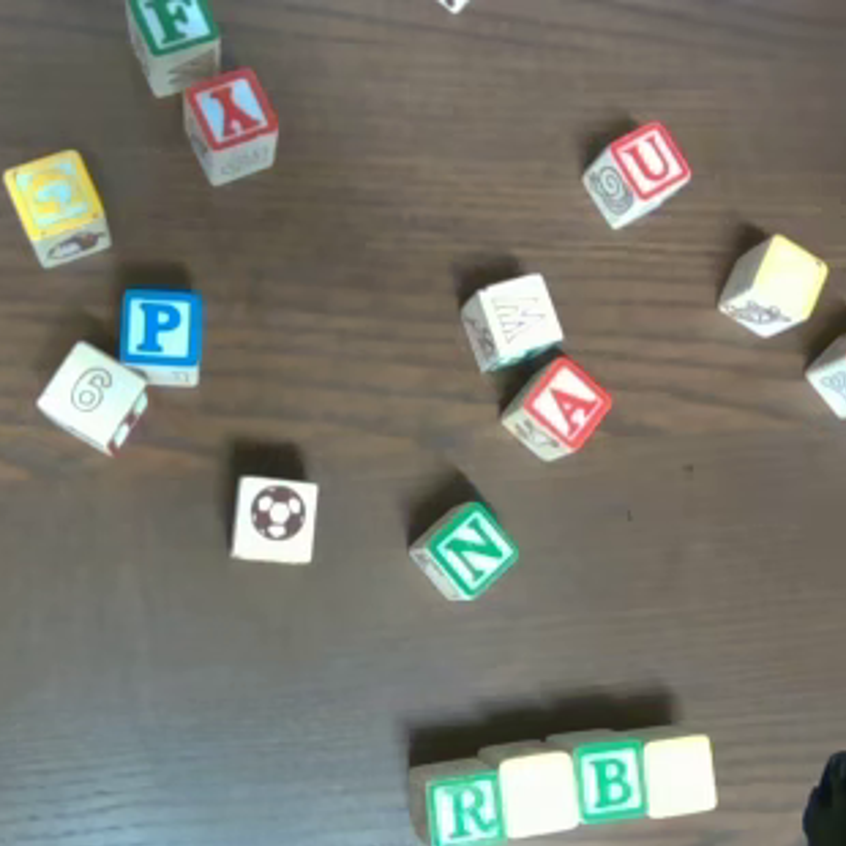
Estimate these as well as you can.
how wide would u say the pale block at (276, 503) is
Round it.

3cm.

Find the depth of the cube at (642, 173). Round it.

39cm.

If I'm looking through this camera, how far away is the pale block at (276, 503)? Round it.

34cm.

